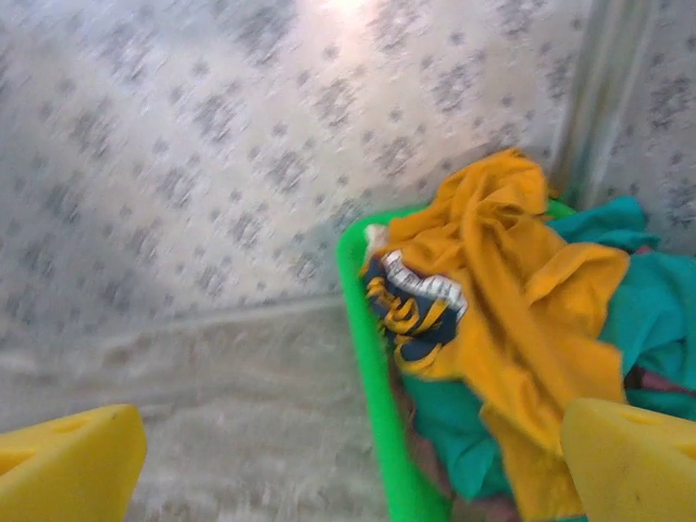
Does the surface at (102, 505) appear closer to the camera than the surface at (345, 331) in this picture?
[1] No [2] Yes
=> 2
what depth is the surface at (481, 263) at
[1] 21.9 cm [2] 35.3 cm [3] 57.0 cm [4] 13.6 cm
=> 2
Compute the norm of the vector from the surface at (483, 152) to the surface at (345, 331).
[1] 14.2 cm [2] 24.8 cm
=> 2
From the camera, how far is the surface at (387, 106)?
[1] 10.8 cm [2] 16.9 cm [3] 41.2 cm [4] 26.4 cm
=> 3
